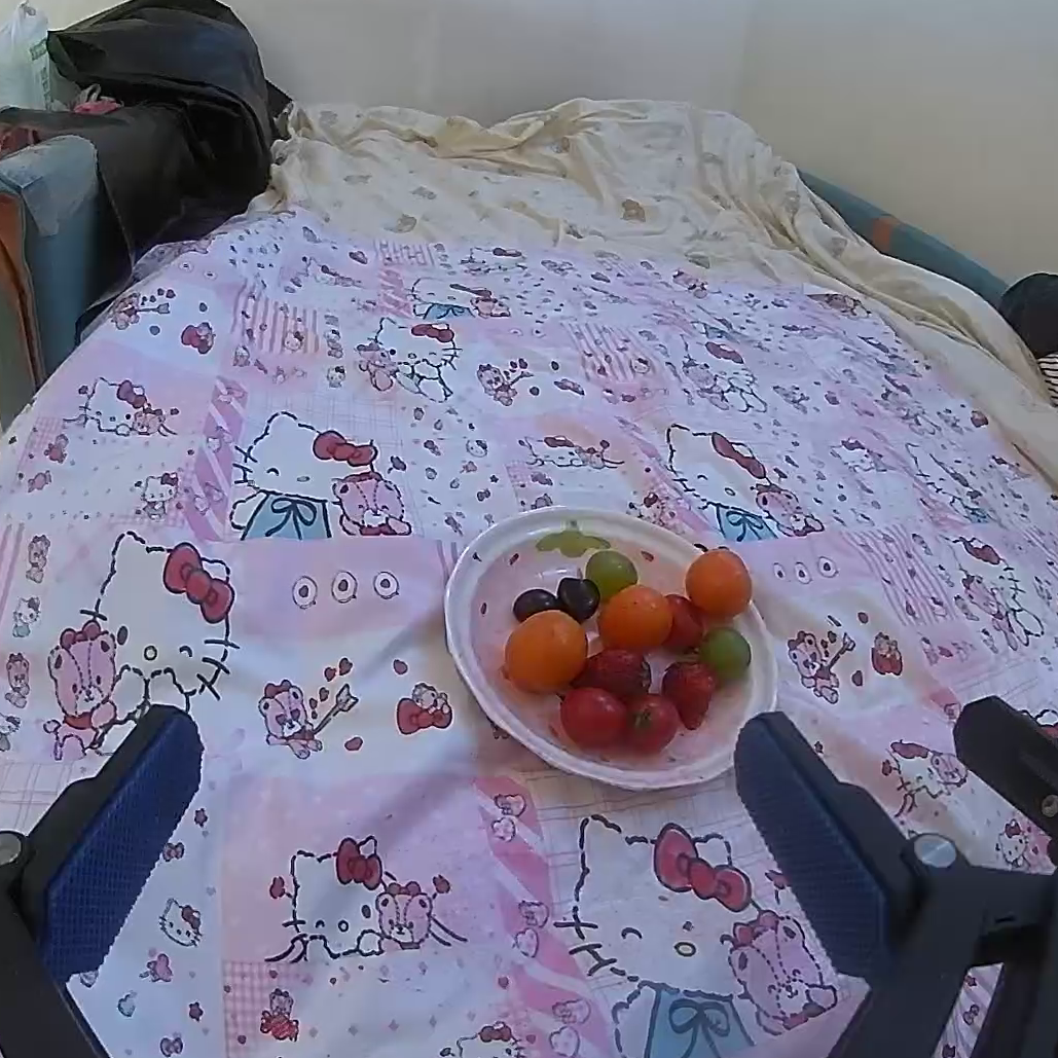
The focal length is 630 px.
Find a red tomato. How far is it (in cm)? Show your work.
Position in the image: (590, 715)
Edge pixels: (560, 717), (627, 717)
Size in pixels = 627 - 560 = 67 px
True size ≈ 3.3 cm
Depth = focal length × true size / size in pixels = 630 × 3.3 / 67 = 31.0 cm
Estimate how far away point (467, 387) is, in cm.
53.4
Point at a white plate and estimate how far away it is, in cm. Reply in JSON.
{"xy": [504, 561], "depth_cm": 38.0}
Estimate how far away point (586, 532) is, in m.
0.408
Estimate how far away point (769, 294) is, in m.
0.888
